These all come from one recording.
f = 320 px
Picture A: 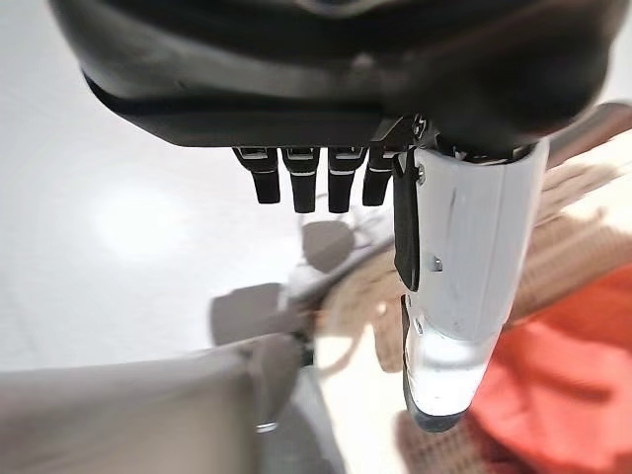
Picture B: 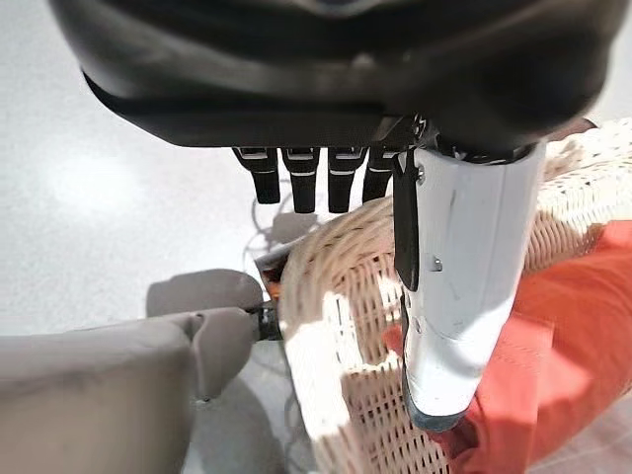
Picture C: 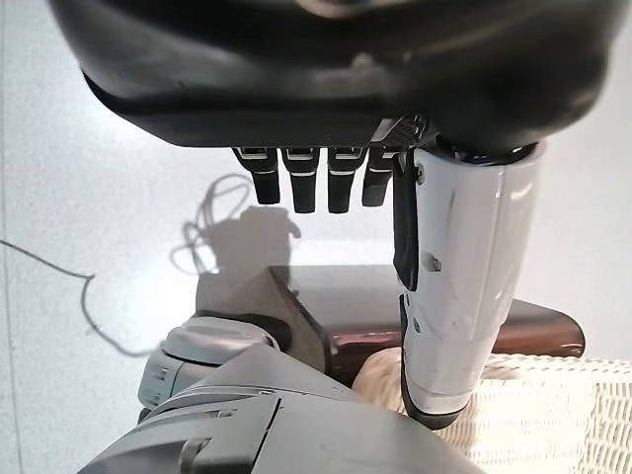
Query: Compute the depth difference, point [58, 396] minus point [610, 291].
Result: About -18.8 centimeters.
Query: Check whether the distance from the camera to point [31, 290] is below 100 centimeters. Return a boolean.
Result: True
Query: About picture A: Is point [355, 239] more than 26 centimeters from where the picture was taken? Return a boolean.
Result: True
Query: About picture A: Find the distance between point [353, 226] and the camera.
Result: About 53.7 centimeters.
